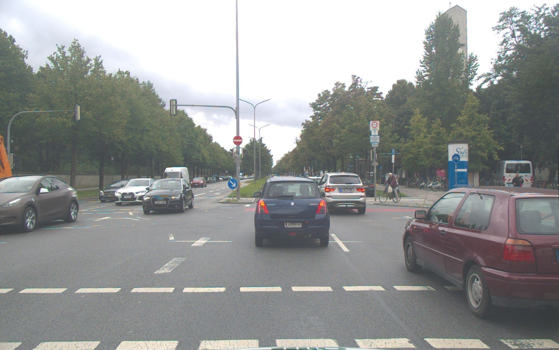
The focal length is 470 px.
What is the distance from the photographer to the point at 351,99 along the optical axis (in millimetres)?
48469

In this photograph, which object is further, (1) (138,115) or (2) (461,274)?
(1) (138,115)

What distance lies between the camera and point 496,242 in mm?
4968

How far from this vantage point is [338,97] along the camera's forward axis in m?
52.6

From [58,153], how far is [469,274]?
68.7 metres

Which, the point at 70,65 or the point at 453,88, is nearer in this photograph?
the point at 70,65

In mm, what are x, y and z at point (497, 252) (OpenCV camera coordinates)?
(2229, 798, 4908)

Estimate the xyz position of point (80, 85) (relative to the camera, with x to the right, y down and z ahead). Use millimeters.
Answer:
(-16947, -6844, 39047)

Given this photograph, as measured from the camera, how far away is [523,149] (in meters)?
52.7

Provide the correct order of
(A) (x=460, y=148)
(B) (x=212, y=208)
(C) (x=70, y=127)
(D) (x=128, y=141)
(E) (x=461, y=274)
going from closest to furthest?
1. (E) (x=461, y=274)
2. (B) (x=212, y=208)
3. (A) (x=460, y=148)
4. (C) (x=70, y=127)
5. (D) (x=128, y=141)

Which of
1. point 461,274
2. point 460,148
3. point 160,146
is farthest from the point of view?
point 160,146

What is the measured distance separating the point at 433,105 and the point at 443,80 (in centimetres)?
343

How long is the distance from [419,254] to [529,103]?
134 ft

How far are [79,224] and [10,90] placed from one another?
29.8 m

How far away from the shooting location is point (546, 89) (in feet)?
124

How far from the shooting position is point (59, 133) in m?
38.7

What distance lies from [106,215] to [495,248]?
1720 centimetres

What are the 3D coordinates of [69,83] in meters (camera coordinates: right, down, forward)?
(-19.02, -7.49, 41.72)

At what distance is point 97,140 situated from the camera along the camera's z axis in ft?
138

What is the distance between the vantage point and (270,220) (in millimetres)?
9735

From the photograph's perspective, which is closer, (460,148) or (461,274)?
(461,274)

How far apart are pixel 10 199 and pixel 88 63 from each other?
30250 millimetres

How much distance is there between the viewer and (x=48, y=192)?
582 inches
